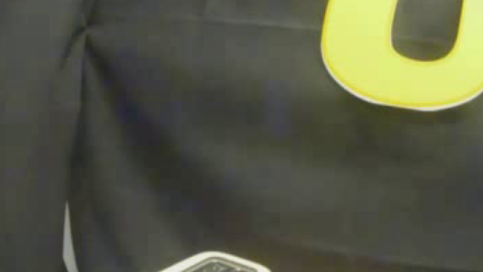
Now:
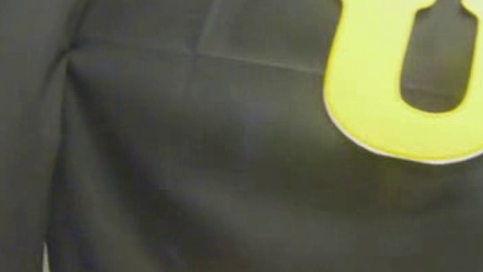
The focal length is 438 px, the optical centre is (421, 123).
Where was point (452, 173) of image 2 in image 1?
[448, 122]
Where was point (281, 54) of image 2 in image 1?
[282, 15]
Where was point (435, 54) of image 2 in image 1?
[425, 6]
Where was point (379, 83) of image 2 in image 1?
[372, 35]
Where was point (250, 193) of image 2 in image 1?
[255, 148]
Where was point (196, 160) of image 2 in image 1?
[205, 119]
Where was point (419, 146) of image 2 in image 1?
[412, 93]
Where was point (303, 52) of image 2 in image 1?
[302, 13]
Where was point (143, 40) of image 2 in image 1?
[154, 12]
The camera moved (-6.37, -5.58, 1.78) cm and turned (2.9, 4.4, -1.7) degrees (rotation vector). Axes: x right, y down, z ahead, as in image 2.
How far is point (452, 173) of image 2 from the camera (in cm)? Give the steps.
In image 1: (448, 122)
Lens distortion: too large to triangulate
Depth by eye ≈ 69.0 cm
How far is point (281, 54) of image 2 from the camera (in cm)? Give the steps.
In image 1: (282, 15)
Lens distortion: too large to triangulate
Depth by eye ≈ 69.8 cm
